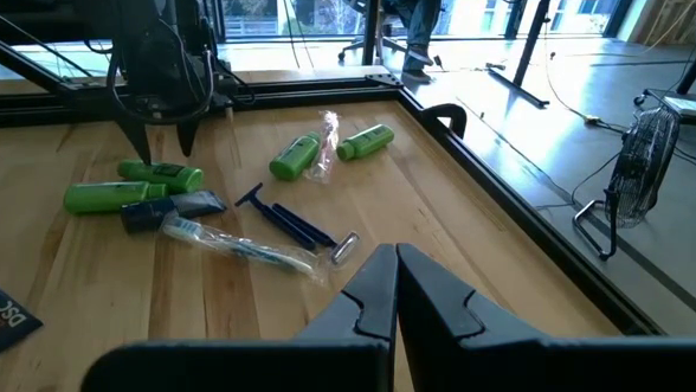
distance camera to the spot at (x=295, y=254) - 39.6cm
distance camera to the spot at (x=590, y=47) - 435.4cm
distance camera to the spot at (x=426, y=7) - 254.9cm
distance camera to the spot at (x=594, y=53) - 415.7cm
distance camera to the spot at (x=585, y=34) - 448.9cm
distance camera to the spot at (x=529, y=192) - 200.7cm
